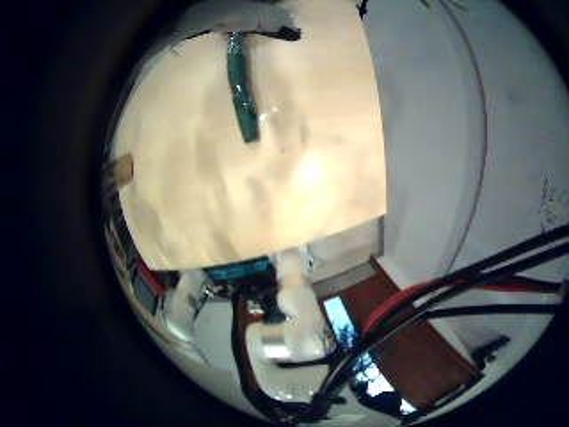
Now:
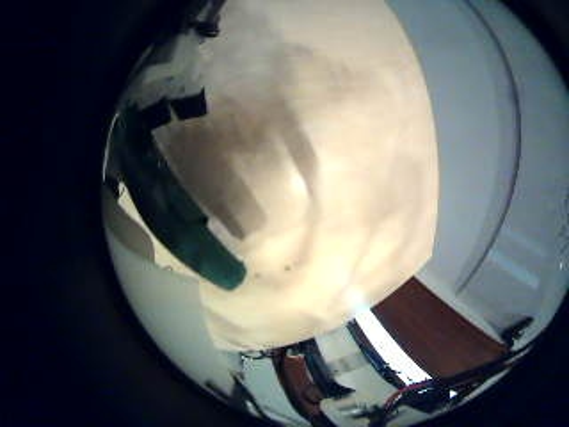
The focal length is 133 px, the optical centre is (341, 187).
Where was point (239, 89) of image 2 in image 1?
[290, 78]
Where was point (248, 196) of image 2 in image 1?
[282, 113]
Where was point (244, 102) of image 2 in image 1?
[291, 83]
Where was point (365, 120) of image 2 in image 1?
[334, 98]
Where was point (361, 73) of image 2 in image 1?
[337, 80]
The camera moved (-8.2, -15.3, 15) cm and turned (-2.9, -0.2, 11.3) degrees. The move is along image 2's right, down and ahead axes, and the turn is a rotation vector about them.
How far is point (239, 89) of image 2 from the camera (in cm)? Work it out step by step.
In image 1: (290, 78)
Lens distortion: too large to triangulate
Depth ~ 7.0 cm
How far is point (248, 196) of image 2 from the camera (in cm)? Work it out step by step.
In image 1: (282, 113)
Lens distortion: too large to triangulate
Depth ~ 9.4 cm
